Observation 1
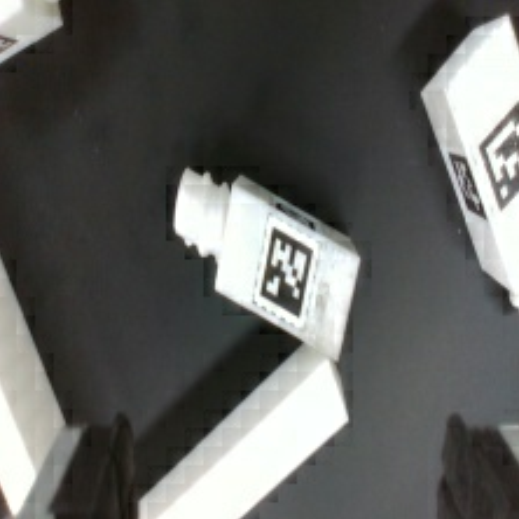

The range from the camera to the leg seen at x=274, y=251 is 6.8 inches.
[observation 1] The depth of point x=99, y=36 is 7.8 inches.
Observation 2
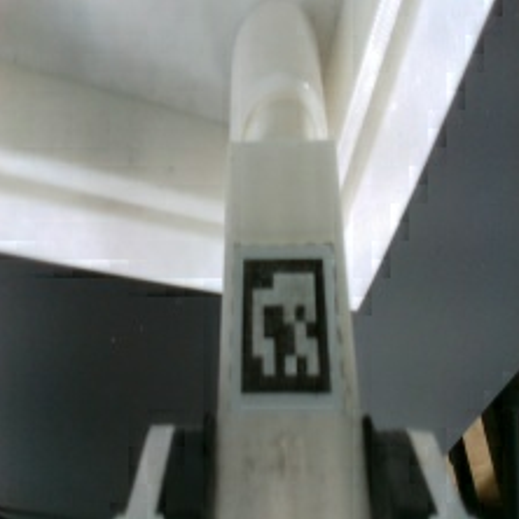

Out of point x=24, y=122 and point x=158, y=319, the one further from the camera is point x=158, y=319.
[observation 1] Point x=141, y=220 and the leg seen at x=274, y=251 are 3.2 inches apart.
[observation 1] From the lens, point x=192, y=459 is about 8.2 inches away.
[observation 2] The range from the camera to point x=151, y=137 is 5.6 inches.
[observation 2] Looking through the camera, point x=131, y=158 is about 5.3 inches away.
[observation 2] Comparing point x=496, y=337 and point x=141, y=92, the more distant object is point x=496, y=337.
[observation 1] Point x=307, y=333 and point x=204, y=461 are 2.8 inches apart.
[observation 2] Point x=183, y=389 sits 9.9 inches from the camera.
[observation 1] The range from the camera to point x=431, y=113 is 7.2 inches.
